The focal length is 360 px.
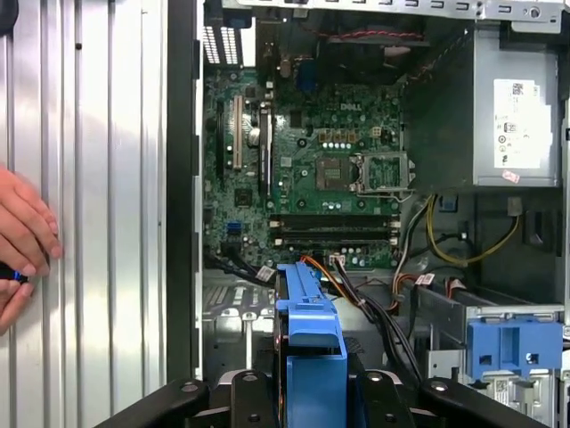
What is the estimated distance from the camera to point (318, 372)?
0.411 ft

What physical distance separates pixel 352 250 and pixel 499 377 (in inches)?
7.55

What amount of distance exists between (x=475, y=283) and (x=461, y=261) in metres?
0.06

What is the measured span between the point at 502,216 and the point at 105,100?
0.50m

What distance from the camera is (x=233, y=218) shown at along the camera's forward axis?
429 millimetres

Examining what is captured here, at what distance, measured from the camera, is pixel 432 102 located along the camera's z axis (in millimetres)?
378

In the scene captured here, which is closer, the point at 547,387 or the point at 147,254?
the point at 547,387

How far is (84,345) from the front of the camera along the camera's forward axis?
43.7 centimetres

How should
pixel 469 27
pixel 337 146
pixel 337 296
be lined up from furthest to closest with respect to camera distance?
1. pixel 337 146
2. pixel 337 296
3. pixel 469 27

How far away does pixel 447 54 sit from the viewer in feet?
1.14

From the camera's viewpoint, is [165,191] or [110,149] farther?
[110,149]

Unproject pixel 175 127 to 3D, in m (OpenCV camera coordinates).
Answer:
(-0.083, -0.070, 0.270)

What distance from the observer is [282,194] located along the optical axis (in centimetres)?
43.4

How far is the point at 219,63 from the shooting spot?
1.357 ft

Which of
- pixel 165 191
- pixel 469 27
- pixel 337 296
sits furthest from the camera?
pixel 337 296

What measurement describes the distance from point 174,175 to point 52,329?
310 mm

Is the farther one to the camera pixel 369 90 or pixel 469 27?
pixel 369 90

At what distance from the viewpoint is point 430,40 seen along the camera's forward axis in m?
0.33

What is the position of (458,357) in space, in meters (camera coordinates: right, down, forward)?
(0.151, 0.120, 0.302)

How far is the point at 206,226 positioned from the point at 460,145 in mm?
282

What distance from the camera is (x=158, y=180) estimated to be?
44.2 cm

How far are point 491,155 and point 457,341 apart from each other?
168 mm

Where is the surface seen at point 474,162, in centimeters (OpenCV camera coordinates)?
(16.7, -4.8, 30.6)
